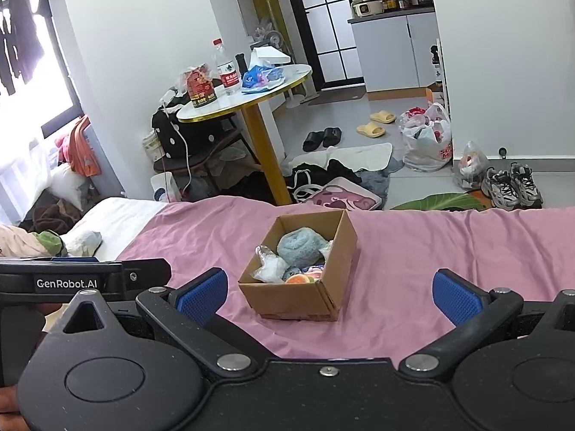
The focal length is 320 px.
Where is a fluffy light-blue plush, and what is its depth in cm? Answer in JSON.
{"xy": [299, 248], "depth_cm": 59.7}
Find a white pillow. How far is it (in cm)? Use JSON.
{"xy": [68, 184], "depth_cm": 190.2}
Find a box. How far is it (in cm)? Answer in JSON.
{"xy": [315, 300], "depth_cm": 46.9}
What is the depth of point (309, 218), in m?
0.647
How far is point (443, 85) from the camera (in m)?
1.596
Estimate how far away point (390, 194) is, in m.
1.577
